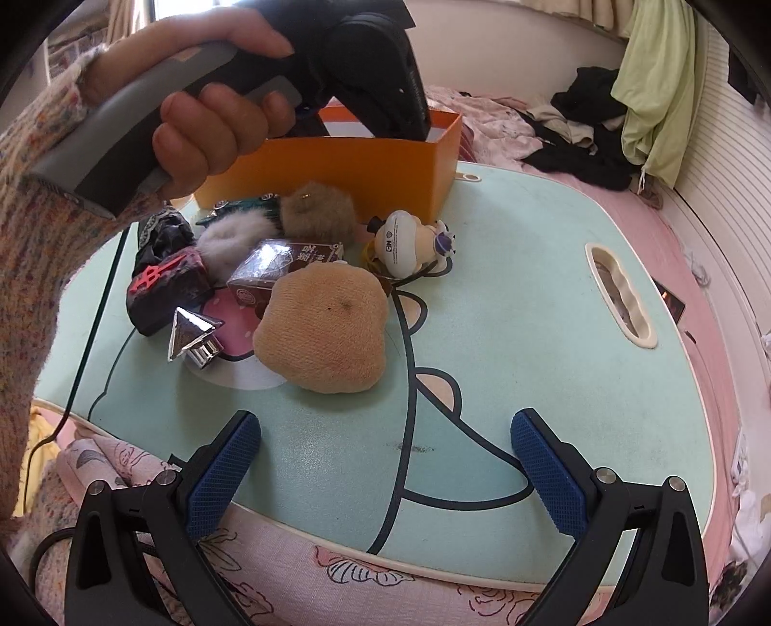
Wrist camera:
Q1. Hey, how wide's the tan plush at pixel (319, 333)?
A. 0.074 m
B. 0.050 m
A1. B. 0.050 m

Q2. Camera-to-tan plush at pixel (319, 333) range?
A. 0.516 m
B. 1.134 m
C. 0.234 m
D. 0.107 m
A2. D. 0.107 m

